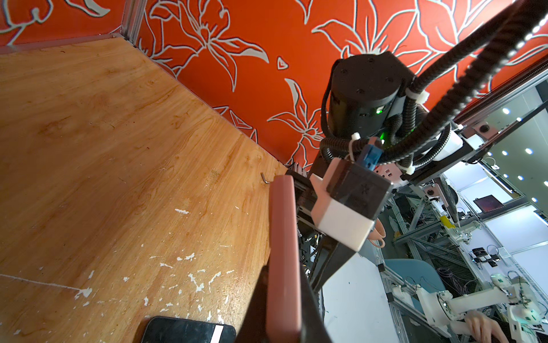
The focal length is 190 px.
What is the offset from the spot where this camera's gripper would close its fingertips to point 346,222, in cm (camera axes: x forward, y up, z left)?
(2.0, 1.9, -4.2)

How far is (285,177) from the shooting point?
3.94 inches

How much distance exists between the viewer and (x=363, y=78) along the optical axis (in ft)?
0.56

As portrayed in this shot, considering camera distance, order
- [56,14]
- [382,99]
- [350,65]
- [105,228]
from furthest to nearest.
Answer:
[56,14], [105,228], [350,65], [382,99]

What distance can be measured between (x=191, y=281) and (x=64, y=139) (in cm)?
33.2

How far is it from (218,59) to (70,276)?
63.1 cm

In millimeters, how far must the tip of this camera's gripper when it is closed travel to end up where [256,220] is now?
456

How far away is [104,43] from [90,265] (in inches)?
21.51

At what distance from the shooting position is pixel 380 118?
0.574 feet

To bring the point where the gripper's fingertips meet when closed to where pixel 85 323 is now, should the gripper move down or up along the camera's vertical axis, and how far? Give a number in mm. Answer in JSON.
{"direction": "down", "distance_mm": 142}

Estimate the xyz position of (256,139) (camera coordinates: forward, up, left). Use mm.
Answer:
(827, 101, 93)

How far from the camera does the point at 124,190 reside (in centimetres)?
36.3

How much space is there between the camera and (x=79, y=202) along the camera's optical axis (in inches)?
12.28

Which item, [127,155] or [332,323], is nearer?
[127,155]

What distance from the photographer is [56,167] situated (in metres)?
0.32

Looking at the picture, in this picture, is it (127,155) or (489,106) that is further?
(489,106)

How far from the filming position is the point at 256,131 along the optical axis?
803mm

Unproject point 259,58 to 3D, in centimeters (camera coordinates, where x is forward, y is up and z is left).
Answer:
(64.5, 33.5, 6.5)

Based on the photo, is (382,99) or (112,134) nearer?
(382,99)

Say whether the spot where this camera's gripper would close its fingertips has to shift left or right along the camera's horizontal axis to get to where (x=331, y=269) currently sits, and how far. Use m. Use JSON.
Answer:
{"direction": "right", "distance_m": 0.050}

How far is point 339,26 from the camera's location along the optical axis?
57.0 centimetres

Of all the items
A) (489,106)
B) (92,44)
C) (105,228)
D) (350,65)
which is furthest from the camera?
(489,106)

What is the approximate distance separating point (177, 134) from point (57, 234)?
0.30 metres

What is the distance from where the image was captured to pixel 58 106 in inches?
14.44

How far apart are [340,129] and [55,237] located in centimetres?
41.0

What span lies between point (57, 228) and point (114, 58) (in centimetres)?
44.6

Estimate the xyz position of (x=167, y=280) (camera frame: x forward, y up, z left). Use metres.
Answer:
(0.331, -0.186, 0.191)
